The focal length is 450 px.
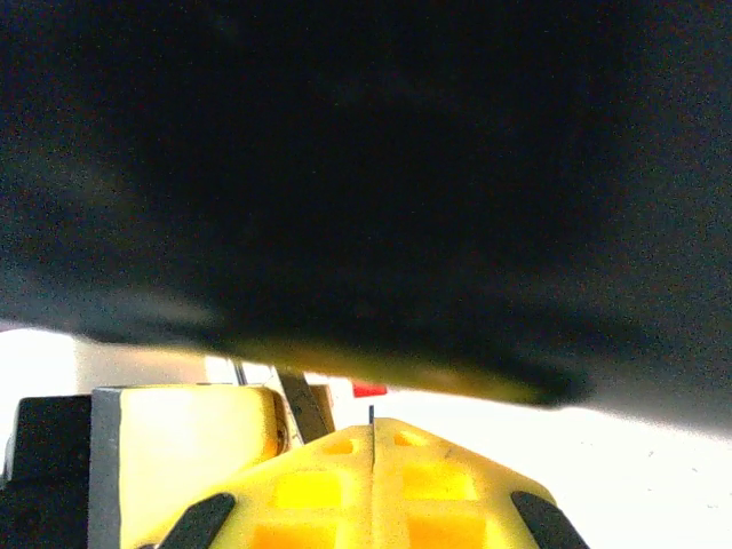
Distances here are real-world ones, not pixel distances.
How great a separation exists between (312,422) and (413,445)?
28 mm

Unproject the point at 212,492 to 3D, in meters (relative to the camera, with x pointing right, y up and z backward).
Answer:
(-0.023, -0.032, -0.065)

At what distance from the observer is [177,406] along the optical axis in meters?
0.099

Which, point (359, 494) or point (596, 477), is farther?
point (596, 477)

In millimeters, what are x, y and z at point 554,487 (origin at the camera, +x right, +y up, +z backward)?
(66, -76, -157)

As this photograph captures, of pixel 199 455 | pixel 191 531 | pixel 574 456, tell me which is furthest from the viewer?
pixel 574 456

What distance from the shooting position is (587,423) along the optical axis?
13.8 cm

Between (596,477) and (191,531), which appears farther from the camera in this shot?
(596,477)

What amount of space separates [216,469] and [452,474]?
50 millimetres

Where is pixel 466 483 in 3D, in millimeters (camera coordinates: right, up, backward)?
(15, -32, -69)

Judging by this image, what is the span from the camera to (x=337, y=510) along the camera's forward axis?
6.0cm

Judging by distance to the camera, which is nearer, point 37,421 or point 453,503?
point 453,503

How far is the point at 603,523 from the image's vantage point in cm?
13.4

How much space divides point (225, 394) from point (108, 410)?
0.112ft

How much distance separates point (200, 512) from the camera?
0.060 m

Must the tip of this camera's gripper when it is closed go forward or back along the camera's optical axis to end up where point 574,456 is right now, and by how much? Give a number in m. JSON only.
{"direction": "forward", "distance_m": 0.052}

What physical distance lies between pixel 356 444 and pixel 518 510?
3.1 centimetres

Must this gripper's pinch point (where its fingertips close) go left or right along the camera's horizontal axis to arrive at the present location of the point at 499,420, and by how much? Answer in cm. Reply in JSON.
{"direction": "right", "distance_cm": 5.7}

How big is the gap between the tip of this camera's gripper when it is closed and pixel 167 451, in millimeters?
44

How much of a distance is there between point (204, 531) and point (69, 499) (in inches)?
4.10

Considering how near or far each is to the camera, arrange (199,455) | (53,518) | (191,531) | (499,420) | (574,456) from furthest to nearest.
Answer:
(499,420)
(574,456)
(53,518)
(199,455)
(191,531)

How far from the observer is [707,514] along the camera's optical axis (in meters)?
0.101

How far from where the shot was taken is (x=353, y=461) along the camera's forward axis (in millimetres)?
73

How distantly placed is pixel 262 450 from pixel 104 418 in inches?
1.83

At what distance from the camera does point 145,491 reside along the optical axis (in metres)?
0.092

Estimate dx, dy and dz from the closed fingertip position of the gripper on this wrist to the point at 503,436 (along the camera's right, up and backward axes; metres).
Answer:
(0.057, -0.034, -0.098)

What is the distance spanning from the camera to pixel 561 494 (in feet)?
0.504
